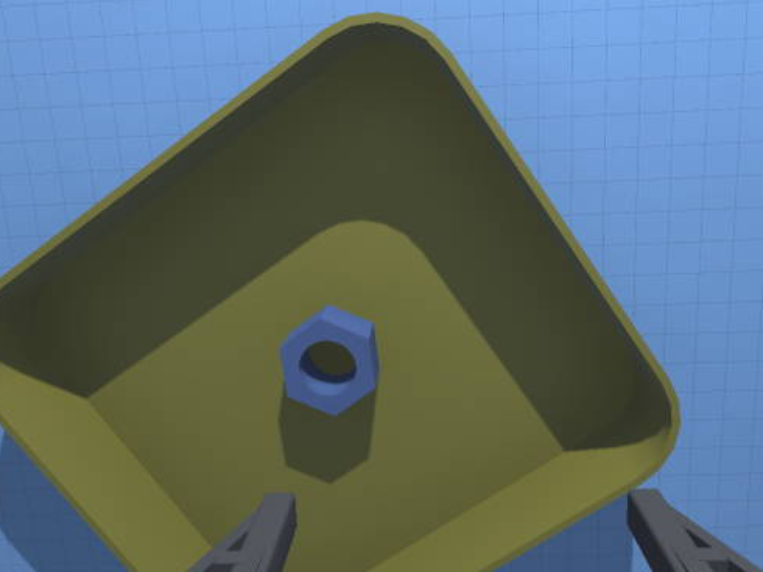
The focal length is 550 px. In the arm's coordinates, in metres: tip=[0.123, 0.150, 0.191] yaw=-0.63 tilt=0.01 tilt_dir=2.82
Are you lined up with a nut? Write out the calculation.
Nut: pixel (321, 382)
Spot straight below the gripper: (445, 329)
Error right in the picture ≈ -0.055 m
Error up in the picture ≈ -0.021 m
Picture right, in the arm's axes = (cos(yaw), sin(yaw)) = (cos(-0.63), sin(-0.63)) = (0.808, -0.589)
Picture up, in the arm's axes = (-sin(yaw), cos(yaw)) = (0.589, 0.808)
Move = error right × picture right + error up × picture up = -0.055 × (0.808, -0.589) + (-0.021) × (0.589, 0.808) = (-0.057, 0.015) m
Goal = tip + move = (0.123, 0.150) + (-0.057, 0.015) = (0.066, 0.165) m
Distance to move = √((-0.057)² + 0.015²) = 0.059 m
Lined up (within 0.02 m)? 0.059 ≥ 0.02, so no
